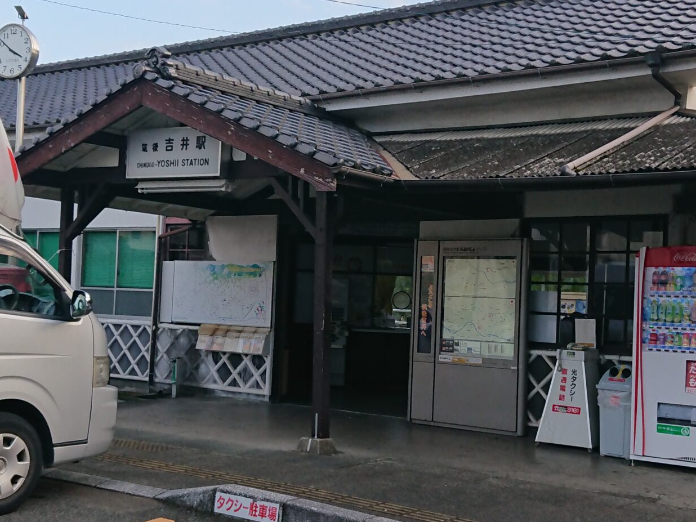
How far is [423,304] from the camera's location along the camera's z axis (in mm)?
10389

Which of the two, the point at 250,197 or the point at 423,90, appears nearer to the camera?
the point at 423,90

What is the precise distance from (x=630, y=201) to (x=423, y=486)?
3.72 m

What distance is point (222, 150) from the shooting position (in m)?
9.13

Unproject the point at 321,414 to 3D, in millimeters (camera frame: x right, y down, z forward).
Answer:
(-256, 1480, 8711)

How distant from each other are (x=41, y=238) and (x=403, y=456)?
29.0 feet

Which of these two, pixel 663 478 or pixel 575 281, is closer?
pixel 663 478

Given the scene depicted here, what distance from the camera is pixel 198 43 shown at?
17.1 m

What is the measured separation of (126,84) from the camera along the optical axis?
29.6ft

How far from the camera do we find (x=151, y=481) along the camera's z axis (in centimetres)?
728

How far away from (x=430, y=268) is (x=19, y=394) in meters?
5.30

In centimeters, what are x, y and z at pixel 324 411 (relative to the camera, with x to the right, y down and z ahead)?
(-23, 146, 874)

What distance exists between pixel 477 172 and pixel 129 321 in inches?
285

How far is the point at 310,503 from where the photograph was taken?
6122mm

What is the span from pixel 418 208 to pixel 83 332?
467 cm

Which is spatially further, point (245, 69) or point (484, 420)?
point (245, 69)

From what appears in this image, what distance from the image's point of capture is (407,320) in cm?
1306

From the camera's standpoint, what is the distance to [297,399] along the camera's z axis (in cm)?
1254

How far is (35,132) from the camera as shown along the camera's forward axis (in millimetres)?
15320

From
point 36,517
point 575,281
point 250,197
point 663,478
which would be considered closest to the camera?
point 36,517

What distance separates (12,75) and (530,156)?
18.1 feet

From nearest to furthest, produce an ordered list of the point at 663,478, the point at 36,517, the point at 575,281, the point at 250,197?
1. the point at 36,517
2. the point at 663,478
3. the point at 575,281
4. the point at 250,197

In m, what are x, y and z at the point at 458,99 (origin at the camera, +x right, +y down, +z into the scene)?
(1.26, -1.83, 10.33)
